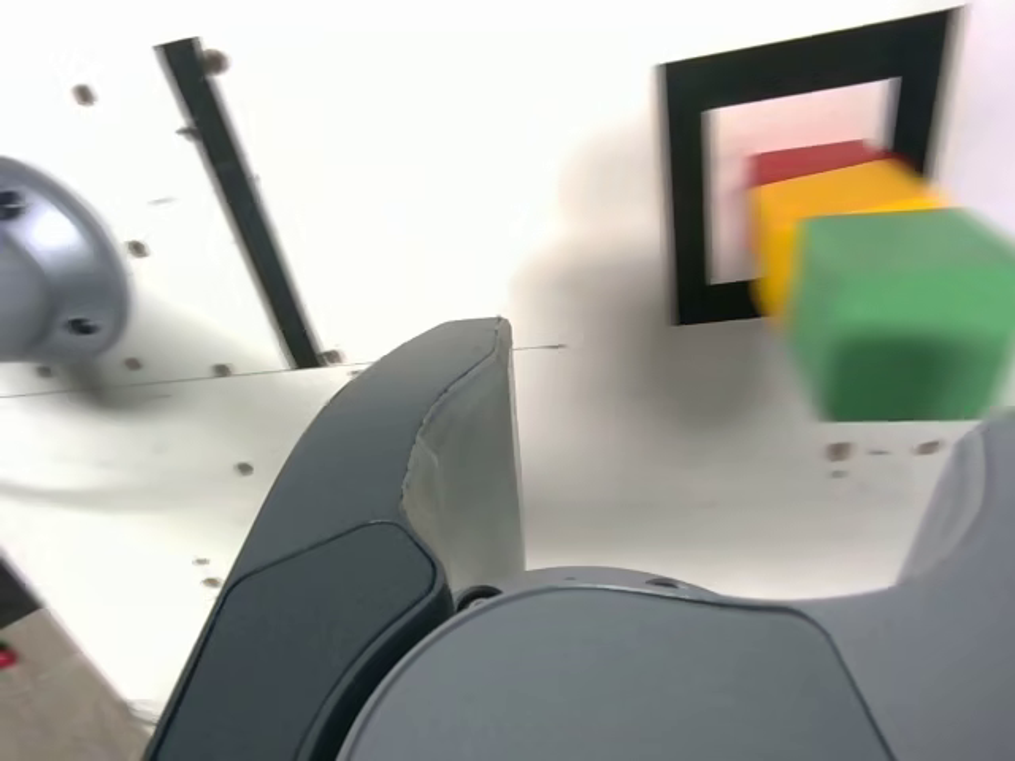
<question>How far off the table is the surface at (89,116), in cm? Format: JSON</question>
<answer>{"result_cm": 0.0}</answer>
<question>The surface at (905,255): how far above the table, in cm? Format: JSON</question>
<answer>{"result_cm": 11.2}</answer>
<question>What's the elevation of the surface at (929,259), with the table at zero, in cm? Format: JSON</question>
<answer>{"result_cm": 11.6}</answer>
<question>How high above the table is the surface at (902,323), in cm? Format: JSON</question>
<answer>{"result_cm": 12.4}</answer>
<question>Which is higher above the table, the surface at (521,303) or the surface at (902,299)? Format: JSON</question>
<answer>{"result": "surface at (902,299)"}</answer>
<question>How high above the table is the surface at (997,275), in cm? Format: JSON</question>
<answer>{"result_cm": 12.3}</answer>
